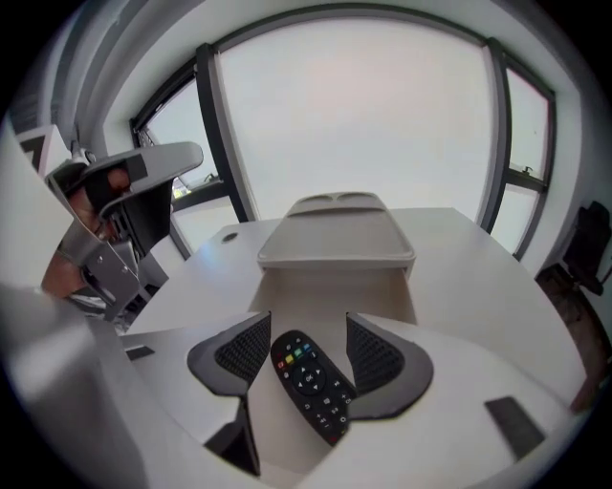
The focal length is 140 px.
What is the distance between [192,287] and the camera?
263 millimetres

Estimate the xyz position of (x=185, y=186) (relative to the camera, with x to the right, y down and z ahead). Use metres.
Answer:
(-1.183, -0.553, 1.094)

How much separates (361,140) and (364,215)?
61.1 centimetres

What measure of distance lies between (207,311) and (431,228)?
1.780 ft

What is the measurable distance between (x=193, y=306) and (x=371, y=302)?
0.317m

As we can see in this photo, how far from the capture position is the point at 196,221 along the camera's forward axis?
995mm

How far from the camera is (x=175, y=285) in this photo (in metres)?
0.275

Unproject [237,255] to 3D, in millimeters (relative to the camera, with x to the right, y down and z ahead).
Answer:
(-176, 30, 342)

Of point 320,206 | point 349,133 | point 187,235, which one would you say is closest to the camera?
point 320,206

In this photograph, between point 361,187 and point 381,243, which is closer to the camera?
point 381,243

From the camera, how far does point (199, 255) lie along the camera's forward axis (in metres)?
0.368

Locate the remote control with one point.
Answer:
[312,383]

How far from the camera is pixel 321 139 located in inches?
24.63

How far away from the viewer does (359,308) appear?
19.4 centimetres

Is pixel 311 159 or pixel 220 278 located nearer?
pixel 220 278

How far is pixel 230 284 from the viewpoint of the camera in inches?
10.39

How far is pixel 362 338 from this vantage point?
0.235 feet

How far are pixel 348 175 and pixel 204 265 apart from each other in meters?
0.744
